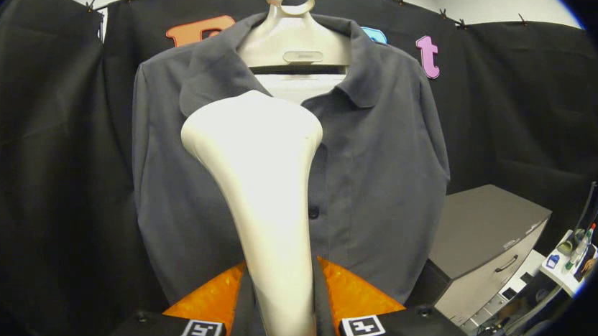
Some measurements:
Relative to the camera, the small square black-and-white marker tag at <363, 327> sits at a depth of 2.5in.
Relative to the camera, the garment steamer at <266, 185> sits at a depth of 4.5in.
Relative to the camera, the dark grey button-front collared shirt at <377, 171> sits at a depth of 12.7in.
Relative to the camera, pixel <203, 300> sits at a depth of 3.4in.
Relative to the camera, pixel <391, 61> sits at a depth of 12.1in.
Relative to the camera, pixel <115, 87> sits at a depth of 28.1in.
